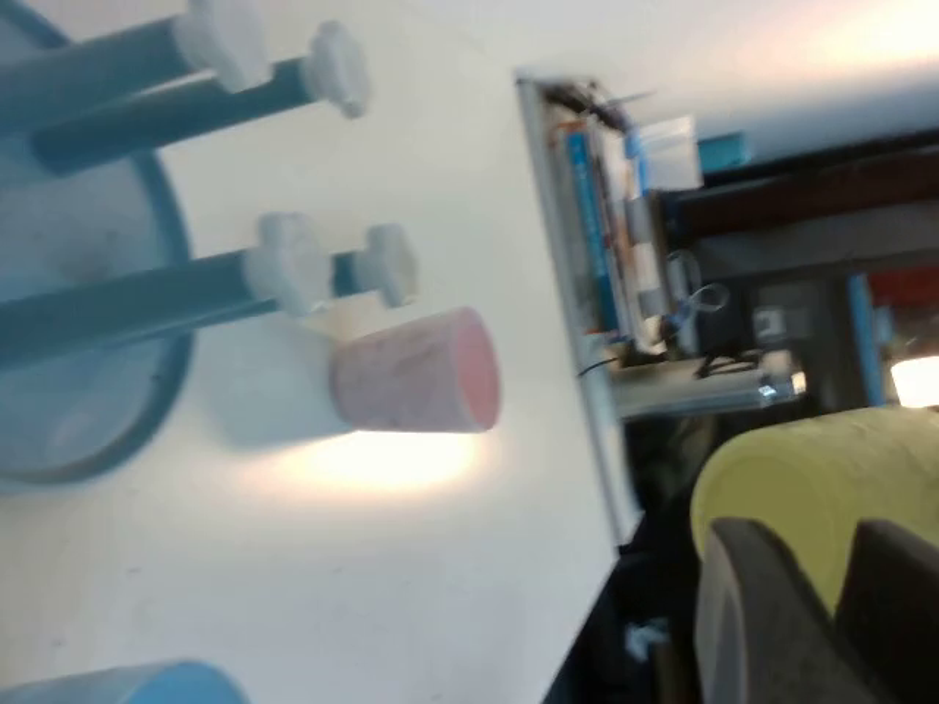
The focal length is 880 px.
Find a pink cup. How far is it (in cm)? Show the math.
Location: (421, 374)
Edge pixels: (330, 370), (498, 370)
Size in the image = 498 - 330 = 168 px
Real size: about 10.6 cm
Depth = focal length * real size / size in the image = 880 * 10.6 / 168 = 55.5 cm
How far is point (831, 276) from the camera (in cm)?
225.5
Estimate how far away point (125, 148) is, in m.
0.36
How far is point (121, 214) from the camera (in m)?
0.42
